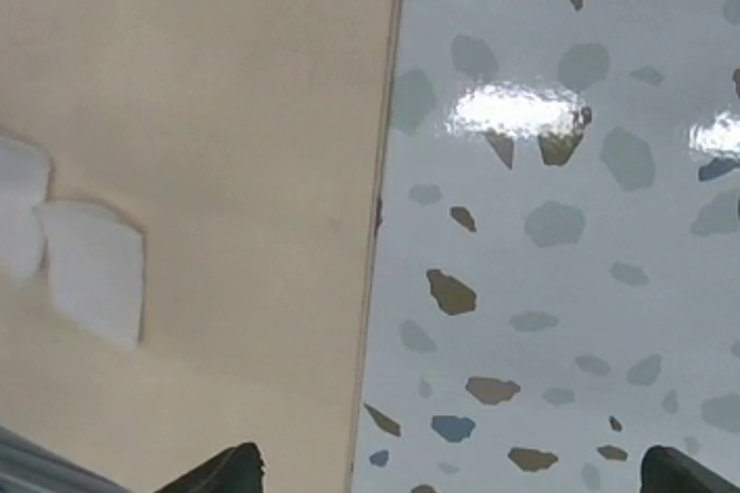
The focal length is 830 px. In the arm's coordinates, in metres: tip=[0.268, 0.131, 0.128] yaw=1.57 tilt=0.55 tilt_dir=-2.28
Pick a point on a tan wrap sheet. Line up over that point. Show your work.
Tan wrap sheet: at (159, 13)
Going straight down, the gripper lands at: (625, 236)
Gap right in the picture ≈ -0.161 m
Gap up in the picture ≈ 0.054 m
Picture right, in the arm's axes = (cos(yaw), sin(yaw)) = (cos(1.57), sin(1.57)) = (0.001, 1.000)
Picture up, in the arm's axes = (-sin(yaw), cos(yaw)) = (-1.000, 0.001)
Move = gap right · picture right + gap up · picture up = -0.161 · (0.001, 1.000) + 0.054 · (-1.000, 0.001) = (-0.054, -0.161) m
New position = tip + move = (0.268, 0.131) + (-0.054, -0.161) = (0.214, -0.030) m
Length of the move = √((-0.054)² + (-0.161)²) = 0.170 m
Already lined up (within 0.02 m)? 0.170 ≥ 0.02, so no
